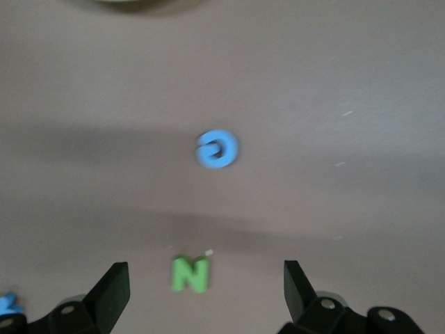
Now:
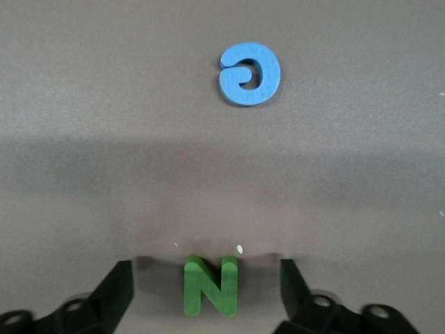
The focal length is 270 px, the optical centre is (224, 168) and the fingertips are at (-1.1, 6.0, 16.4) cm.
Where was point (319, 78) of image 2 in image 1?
[262, 151]
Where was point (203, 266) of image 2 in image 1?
[186, 261]
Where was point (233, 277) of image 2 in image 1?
[205, 269]
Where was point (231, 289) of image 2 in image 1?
[203, 276]
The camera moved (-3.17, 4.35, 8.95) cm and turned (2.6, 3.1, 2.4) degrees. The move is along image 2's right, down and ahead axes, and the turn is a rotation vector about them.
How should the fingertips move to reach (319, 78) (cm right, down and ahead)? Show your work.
Match in image 1: (262, 151)
Lens distortion: small
Corrected for the turn = (262, 151) rotated by (-2.6, -3.1, -2.4) degrees = (247, 162)
Disparity in y = 162 - 78 = 84 px
Pixels from centre = 162 - 168 = -6 px
Depth = (focal length · move down - pixels from centre · move ahead) / disparity = (270 · 4.35 - (-6) · 8.95) / 84 = (1174.5 - (-53.7)) / 84 = 1228.2 / 84 = 14.6 cm
Right of the camera = (x - centre x) · depth / focal length = (319 - 224) · 14.6 / 270 = 5.1 cm
Down from the camera = (y - centre y) · depth / focal length = (78 - 168) · 14.6 / 270 = -4.9 cm
From the fingertips = (right, down, depth) - fingertips = (5.1, -4.9, 14.6) - (-1.1, 6.0, 16.4) = (6.2, -10.9, -1.8) cm
Between the fingers? no
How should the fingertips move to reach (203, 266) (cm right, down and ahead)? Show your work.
Match in image 1: (186, 261)
Lens distortion: small
Corrected for the turn = (186, 261) rotated by (-2.6, -3.1, -2.4) degrees = (174, 278)
Disparity in x = 174 - 203 = -29 px
Pixels from centre = 174 - 224 = -50 px
Depth = (focal length · move right - pixels from centre · move ahead) / disparity = (270 · (-3.17) - (-50) · 8.95) / (-29) = (-855.9 - (-447.5)) / (-29) = -408.4 / (-29) = 14.1 cm
Right of the camera = (x - centre x) · depth / focal length = (203 - 224) · 14.1 / 270 = -1.1 cm
Down from the camera = (y - centre y) · depth / focal length = (266 - 168) · 14.1 / 270 = 5.1 cm
From the fingertips = (right, down, depth) - fingertips = (-1.1, 5.1, 14.1) - (-1.1, 6.0, 16.4) = (0.0, -0.9, -2.3) cm
Between the fingers? maybe
